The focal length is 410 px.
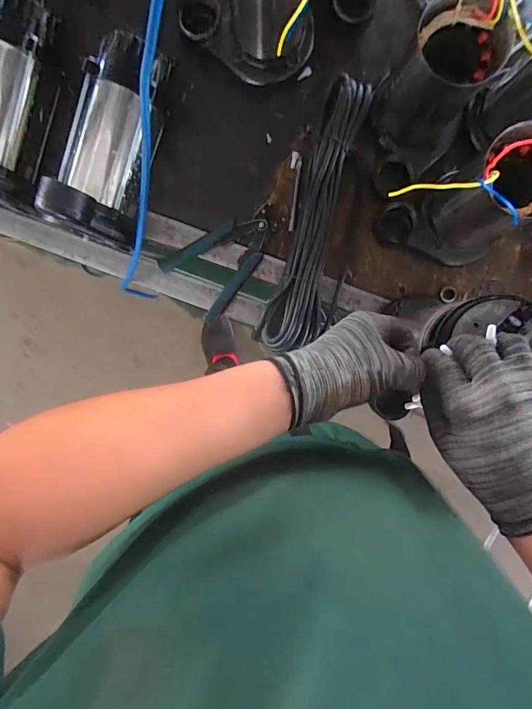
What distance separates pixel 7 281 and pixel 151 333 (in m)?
0.490

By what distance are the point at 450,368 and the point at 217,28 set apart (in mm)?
515

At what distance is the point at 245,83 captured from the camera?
1.908ft

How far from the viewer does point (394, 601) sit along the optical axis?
0.808 feet

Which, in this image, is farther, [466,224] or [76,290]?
[76,290]

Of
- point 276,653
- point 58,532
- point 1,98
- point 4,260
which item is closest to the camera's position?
point 276,653

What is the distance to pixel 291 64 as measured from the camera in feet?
1.793

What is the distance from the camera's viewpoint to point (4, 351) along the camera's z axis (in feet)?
4.609

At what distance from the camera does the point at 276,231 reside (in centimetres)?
58.7

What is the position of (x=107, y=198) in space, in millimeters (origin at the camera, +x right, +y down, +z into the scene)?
(-196, -192, 520)

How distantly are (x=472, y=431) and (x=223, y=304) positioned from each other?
1.220 ft

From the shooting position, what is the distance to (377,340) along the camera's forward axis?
343 millimetres

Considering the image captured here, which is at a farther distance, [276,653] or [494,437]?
[494,437]

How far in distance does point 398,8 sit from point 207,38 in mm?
259

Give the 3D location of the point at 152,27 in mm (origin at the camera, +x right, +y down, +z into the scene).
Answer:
(-84, -242, 318)

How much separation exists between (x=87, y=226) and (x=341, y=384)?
33.9 centimetres

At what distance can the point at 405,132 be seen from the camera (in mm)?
523

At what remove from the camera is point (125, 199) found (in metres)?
0.532

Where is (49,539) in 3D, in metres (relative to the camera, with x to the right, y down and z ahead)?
(-0.138, 0.118, 0.256)

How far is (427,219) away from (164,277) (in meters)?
0.361

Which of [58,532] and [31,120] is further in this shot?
[31,120]

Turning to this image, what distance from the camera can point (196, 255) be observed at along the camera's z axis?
1.923 feet

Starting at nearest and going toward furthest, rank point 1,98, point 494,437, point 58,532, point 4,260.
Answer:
point 58,532
point 494,437
point 1,98
point 4,260
